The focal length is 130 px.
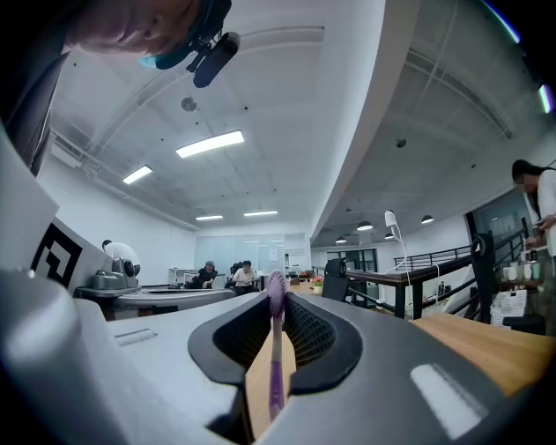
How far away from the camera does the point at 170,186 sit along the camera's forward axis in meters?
3.802

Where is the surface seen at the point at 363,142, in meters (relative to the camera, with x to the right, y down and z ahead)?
(0.780, -0.737, 0.988)

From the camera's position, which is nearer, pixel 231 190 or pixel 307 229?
pixel 231 190

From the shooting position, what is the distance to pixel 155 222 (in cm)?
398.5

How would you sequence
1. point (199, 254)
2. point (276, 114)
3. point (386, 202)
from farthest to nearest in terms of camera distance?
point (199, 254) > point (386, 202) > point (276, 114)

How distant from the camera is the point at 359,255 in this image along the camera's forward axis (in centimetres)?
532.9

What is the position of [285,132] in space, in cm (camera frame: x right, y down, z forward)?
(15.4, -178.3, 234.8)

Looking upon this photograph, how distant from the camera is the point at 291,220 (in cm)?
533.3

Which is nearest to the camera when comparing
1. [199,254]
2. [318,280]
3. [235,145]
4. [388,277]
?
[388,277]

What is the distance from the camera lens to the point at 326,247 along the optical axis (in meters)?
5.717

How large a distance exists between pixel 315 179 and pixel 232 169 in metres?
2.386

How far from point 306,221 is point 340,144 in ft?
13.213

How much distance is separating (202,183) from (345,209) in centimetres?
526.4

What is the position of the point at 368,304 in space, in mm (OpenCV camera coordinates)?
(4537, 4098, 5246)

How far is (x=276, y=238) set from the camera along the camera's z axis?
520.1 centimetres

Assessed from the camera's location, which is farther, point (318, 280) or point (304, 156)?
point (304, 156)

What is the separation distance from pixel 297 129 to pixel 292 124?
0.132 m

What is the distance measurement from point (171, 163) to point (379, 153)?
5.213 meters

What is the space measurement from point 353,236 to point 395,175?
10.827 feet

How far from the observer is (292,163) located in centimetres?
319.6

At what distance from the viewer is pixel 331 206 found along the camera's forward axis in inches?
93.46

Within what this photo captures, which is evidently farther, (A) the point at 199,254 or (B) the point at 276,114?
(A) the point at 199,254

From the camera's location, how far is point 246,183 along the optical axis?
13.210 ft
